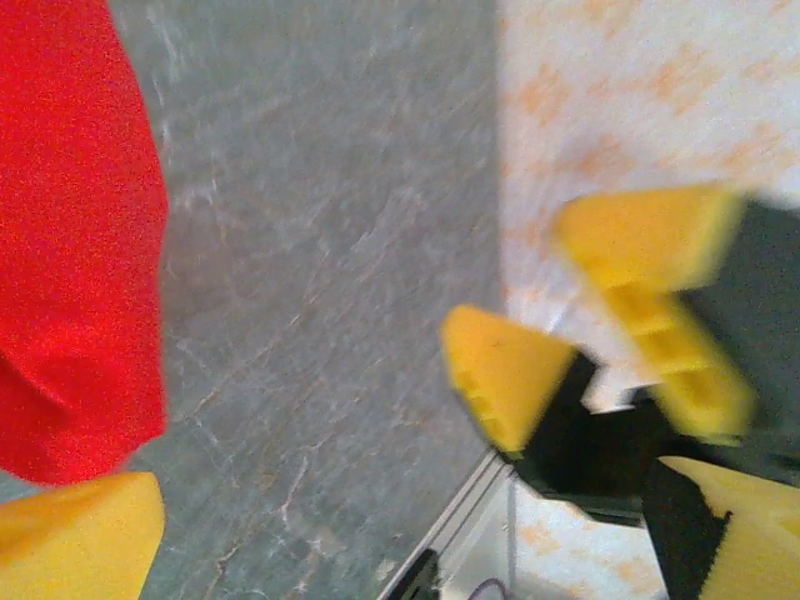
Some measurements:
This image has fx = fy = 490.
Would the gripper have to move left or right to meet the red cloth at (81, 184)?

Left.

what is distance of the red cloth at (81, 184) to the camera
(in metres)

~0.179 m.

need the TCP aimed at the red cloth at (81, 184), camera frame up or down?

Up.

